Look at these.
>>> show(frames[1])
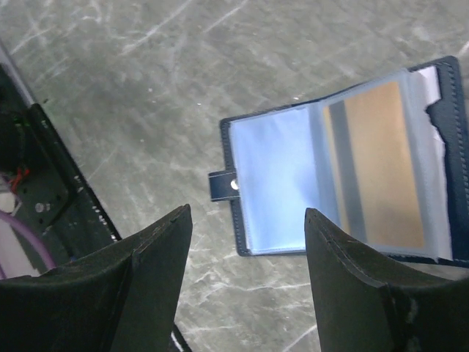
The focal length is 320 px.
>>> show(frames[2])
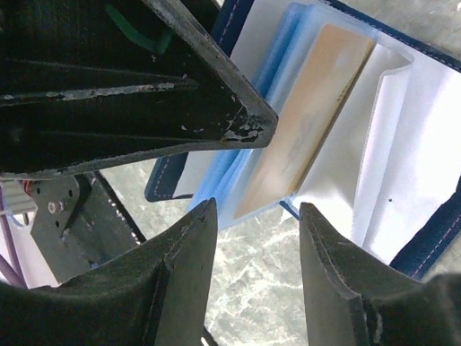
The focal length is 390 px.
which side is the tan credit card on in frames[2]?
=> right
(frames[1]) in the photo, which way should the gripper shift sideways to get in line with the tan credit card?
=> right
